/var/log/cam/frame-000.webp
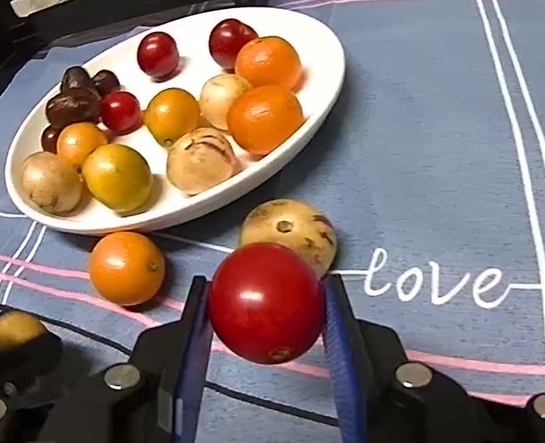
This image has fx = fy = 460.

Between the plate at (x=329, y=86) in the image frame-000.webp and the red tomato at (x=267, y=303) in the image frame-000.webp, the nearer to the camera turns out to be the red tomato.
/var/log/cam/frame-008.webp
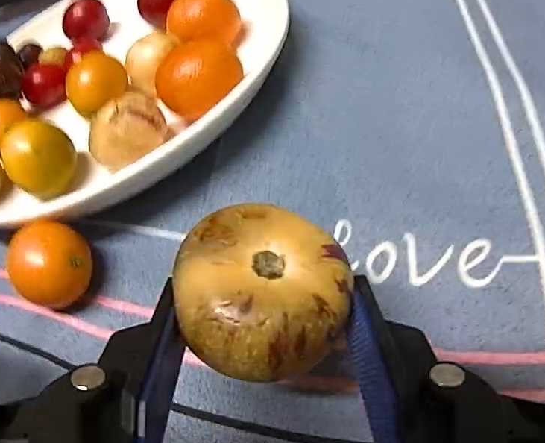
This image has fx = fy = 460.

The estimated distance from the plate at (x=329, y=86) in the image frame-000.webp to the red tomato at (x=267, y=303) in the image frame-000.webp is 191 mm.
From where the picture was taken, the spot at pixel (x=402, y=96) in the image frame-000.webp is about 278 mm away.
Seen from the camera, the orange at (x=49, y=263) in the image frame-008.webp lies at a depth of 169 mm.
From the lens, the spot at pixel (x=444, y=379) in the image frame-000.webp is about 77 mm away.
